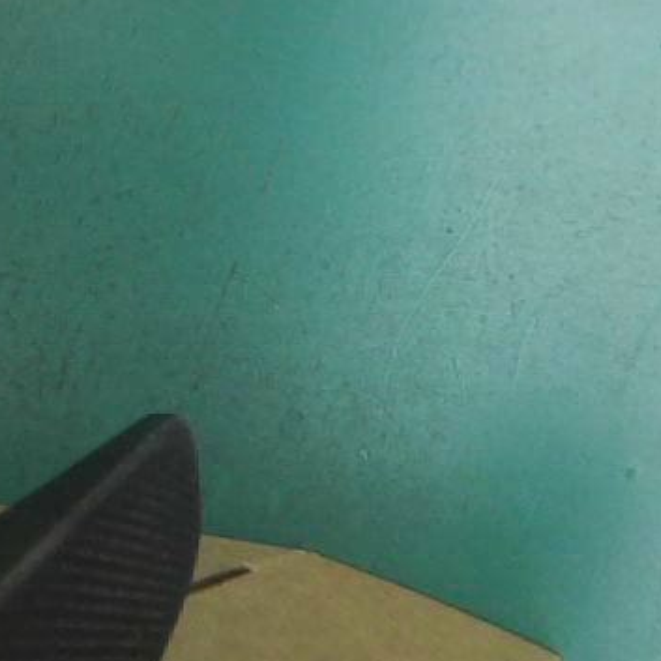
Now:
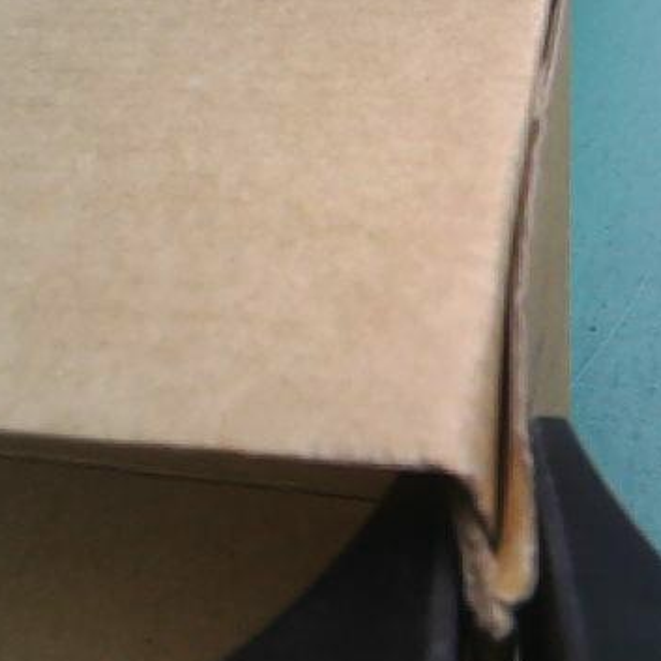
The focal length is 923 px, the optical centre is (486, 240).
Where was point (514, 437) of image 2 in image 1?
on the gripper
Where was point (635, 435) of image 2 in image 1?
[481, 319]
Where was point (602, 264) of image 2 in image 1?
[455, 173]
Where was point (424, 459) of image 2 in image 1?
moved
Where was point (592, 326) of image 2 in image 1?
[448, 229]
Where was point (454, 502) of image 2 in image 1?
on the gripper
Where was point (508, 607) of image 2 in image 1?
moved
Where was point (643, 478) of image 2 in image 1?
[486, 353]
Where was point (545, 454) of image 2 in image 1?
on the gripper
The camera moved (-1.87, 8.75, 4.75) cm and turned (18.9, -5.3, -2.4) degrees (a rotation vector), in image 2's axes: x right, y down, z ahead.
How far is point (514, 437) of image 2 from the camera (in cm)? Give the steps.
Match in image 1: it moves with the camera, so can't triangulate
Depth ≈ 9.9 cm
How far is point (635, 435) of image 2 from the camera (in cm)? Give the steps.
Match in image 1: (481, 319)
Lens distortion: small
Corrected for the turn = (481, 319) rotated by (-18.9, 5.3, 2.4) degrees = (560, 650)
Disparity in y = 650 - 435 = 215 px
Pixels from centre = 650 - 240 = 410 px
Depth = (focal length · move down - pixels from centre · move ahead) / disparity = (923 · 8.75 - 410 · 4.75) / 215 = (8076.25 - 1947.5) / 215 = 6128.75 / 215 = 28.5 cm
